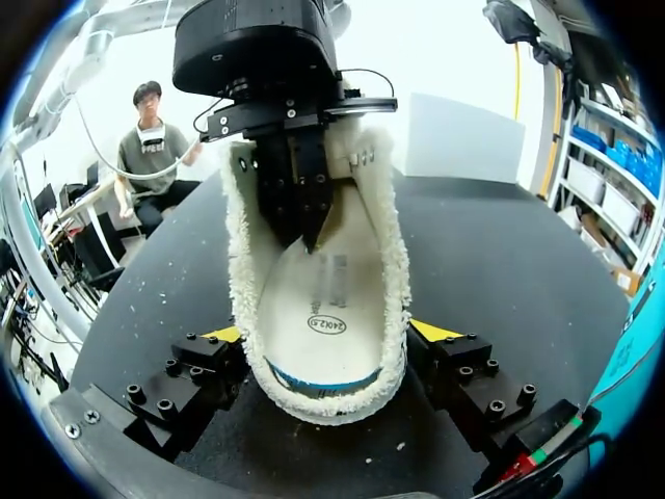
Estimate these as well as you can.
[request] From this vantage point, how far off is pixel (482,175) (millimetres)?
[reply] Approx. 338 millimeters
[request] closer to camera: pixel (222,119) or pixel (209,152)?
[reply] Pixel (222,119)
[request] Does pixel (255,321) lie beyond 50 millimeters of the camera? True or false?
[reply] True
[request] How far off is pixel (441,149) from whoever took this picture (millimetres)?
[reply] Approx. 307 millimeters
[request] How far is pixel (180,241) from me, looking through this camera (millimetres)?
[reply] Approx. 207 millimeters
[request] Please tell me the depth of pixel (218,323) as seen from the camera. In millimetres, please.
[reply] Approx. 127 millimeters
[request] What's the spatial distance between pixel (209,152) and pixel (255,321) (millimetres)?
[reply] Approx. 1746 millimeters
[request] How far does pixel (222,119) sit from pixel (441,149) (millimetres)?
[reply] Approx. 328 millimeters
